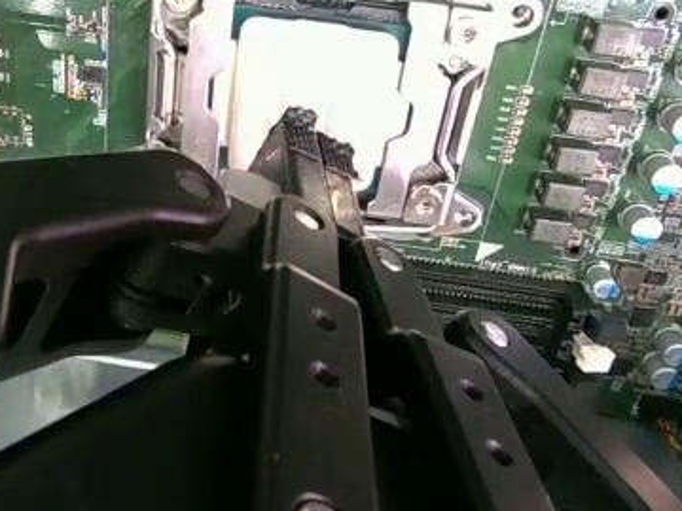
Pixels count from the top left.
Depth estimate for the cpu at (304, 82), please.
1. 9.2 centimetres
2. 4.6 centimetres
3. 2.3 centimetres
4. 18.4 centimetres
4
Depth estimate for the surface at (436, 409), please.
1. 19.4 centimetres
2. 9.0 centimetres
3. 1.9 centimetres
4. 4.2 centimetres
2
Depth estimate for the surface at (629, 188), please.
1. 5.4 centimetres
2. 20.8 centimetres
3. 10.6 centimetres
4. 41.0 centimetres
2
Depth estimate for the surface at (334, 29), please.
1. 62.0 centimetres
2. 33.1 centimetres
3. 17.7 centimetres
3
